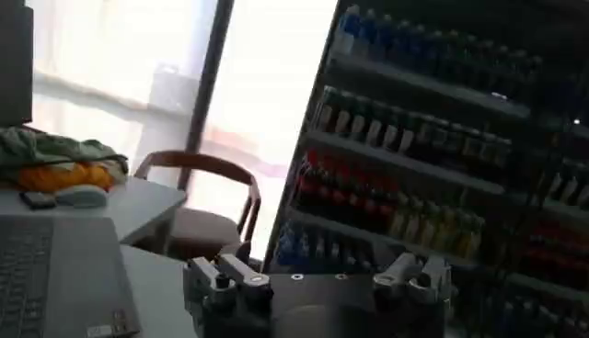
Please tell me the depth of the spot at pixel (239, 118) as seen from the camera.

The camera is 6.2 ft from the spot at pixel (239, 118).

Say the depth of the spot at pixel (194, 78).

It's 6.1 ft away.

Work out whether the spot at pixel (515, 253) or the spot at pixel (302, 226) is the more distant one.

The spot at pixel (302, 226), by depth.

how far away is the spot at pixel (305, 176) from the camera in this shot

Estimated at 4.3 ft.

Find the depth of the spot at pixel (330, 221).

It's 4.4 ft away.

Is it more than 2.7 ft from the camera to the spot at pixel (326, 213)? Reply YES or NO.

YES.

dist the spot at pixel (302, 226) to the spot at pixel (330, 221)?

About 0.8 ft.

